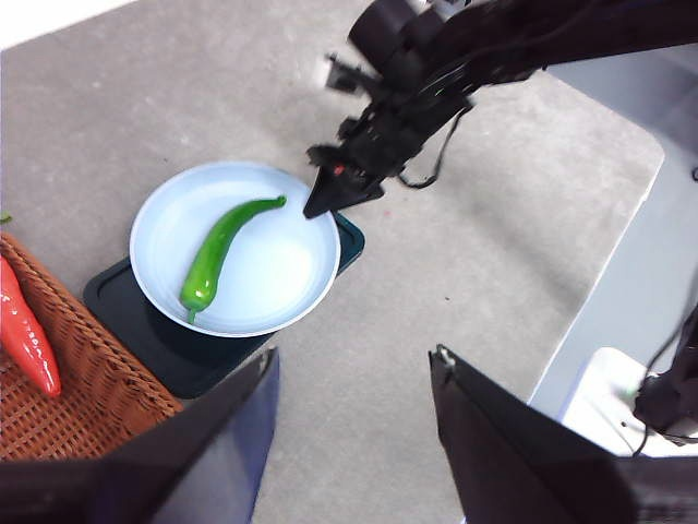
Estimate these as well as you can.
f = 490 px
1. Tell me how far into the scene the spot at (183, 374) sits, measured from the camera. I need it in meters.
Looks like 0.45 meters.
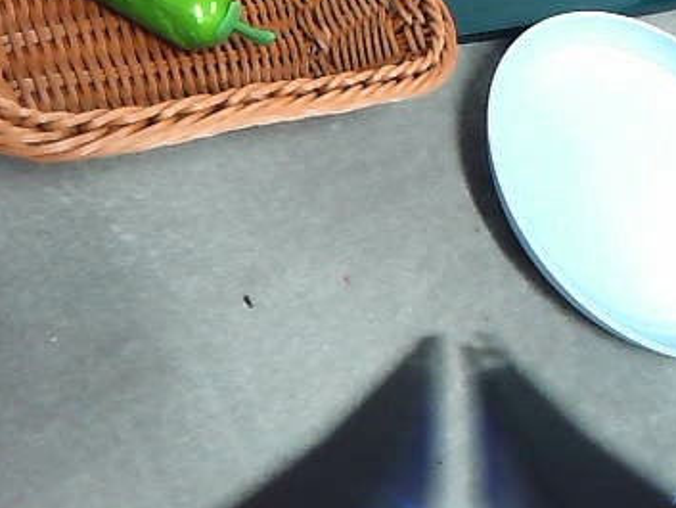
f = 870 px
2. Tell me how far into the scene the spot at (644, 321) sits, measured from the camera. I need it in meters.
Looks like 0.41 meters.
